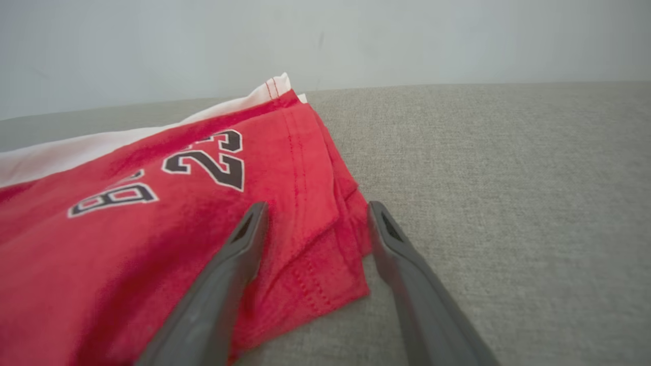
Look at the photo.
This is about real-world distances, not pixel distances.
Between the spot at x=599, y=323 and the spot at x=473, y=208, the distance is 5.3 centimetres.
The spot at x=382, y=111 sits 17.1 centimetres from the camera.
The spot at x=565, y=260 is at a depth of 9.0 centimetres.
Along the camera's viewing axis, the spot at x=599, y=323 is 7.5 centimetres out.
The estimated depth of the spot at x=473, y=208 from the camera is 10.7 centimetres.
In camera coordinates, the spot at x=390, y=121 has a depth of 16.2 centimetres.
